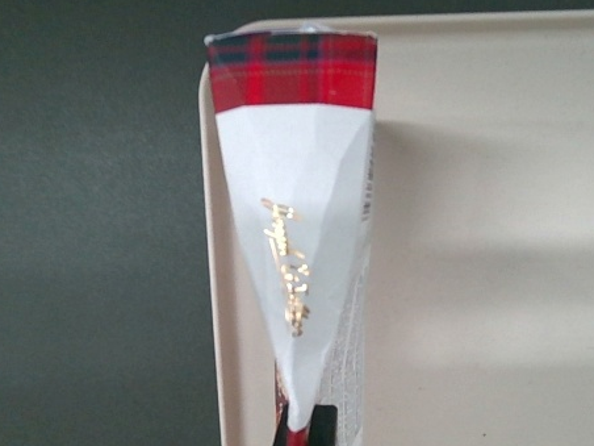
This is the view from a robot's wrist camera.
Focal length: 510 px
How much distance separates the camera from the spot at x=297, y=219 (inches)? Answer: 5
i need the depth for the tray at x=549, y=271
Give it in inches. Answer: 9
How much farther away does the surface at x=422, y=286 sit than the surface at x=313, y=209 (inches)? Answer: 5
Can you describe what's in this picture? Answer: A white package with a red tartan band and gold script is held by a dark gripper over a pale tray on a dark surface.
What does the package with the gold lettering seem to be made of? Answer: Thin cardboard
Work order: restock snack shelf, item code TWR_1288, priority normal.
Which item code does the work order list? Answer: The work order lists item code TWR_1288.
